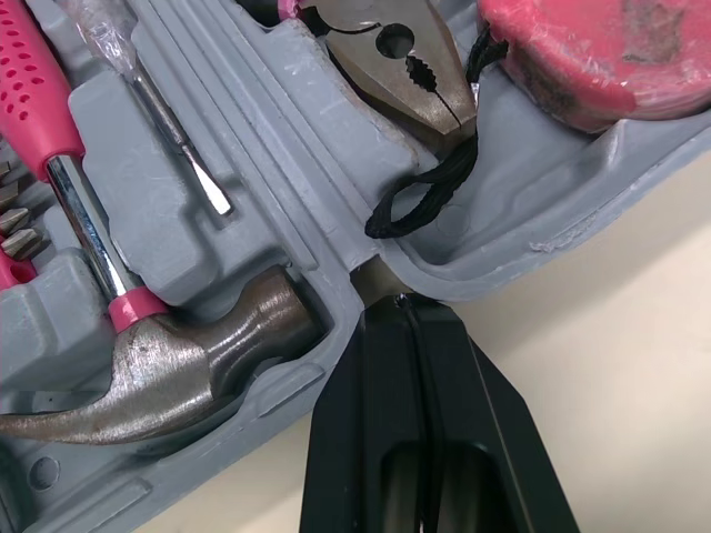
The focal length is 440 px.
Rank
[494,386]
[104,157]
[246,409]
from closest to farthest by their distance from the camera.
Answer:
[494,386]
[246,409]
[104,157]

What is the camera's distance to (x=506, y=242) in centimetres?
9.0

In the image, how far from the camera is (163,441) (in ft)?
0.322

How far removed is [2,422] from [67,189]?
0.057 meters

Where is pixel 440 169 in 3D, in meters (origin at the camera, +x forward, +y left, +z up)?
(0.099, -0.019, 0.023)

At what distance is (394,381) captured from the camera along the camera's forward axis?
0.068 meters

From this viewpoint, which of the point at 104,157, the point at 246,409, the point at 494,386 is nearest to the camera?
the point at 494,386

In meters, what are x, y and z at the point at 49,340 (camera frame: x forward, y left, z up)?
(0.100, 0.072, -0.016)

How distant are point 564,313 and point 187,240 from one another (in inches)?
3.52

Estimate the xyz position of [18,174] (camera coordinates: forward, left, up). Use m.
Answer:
(0.120, 0.095, 0.027)

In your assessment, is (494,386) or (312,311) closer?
(494,386)

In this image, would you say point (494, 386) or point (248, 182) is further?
point (248, 182)

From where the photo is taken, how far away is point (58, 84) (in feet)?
0.391

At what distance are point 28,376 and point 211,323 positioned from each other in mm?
46

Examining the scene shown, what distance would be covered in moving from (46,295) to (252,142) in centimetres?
6.2

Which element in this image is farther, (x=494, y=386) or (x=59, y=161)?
(x=59, y=161)

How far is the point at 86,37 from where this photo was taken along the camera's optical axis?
0.122 metres

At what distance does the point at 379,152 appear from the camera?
10.0cm

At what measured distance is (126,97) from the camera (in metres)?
0.114

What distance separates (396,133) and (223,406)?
72mm

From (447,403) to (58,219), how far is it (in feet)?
0.361

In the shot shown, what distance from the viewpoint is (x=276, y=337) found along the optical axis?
95mm

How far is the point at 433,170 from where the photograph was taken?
99mm
